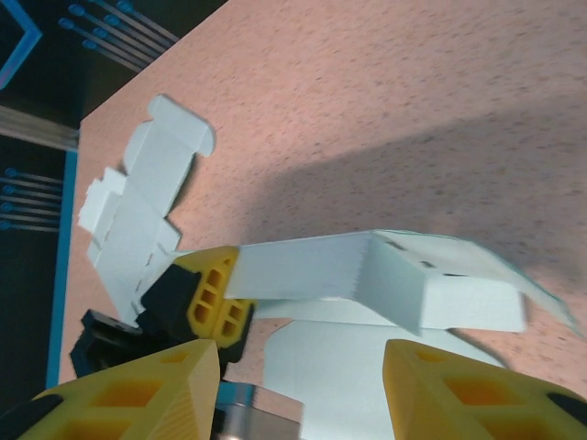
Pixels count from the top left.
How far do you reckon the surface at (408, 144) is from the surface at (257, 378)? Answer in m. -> 0.263 m.
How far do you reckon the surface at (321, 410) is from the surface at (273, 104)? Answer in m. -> 0.310 m.
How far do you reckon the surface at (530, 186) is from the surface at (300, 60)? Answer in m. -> 0.258 m.
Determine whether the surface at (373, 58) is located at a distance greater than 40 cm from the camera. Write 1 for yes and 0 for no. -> 0
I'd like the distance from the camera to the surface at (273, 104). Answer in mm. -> 397 mm.
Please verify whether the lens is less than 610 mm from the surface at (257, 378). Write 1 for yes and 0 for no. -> 1
